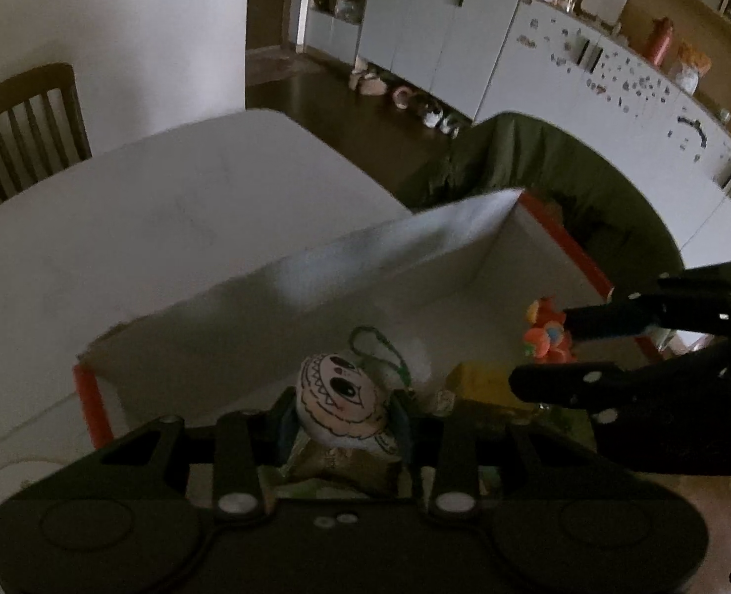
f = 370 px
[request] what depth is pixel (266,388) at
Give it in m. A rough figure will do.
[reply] Its depth is about 0.21 m.
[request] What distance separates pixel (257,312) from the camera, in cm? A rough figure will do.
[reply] 16 cm from the camera.
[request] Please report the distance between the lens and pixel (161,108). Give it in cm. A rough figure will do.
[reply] 86 cm.
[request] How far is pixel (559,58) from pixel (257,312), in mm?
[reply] That's roughly 1683 mm.
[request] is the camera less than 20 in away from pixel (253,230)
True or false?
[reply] True
